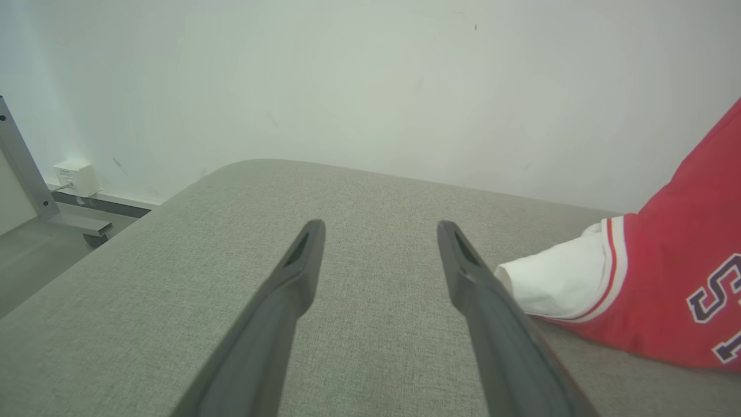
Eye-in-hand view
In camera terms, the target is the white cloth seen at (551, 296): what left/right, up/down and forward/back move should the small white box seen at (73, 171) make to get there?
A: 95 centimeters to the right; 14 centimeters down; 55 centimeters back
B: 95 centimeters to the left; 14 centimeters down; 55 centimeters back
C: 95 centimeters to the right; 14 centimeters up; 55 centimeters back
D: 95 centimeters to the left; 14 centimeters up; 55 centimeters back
A
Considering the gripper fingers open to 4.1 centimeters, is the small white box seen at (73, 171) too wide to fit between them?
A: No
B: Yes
B
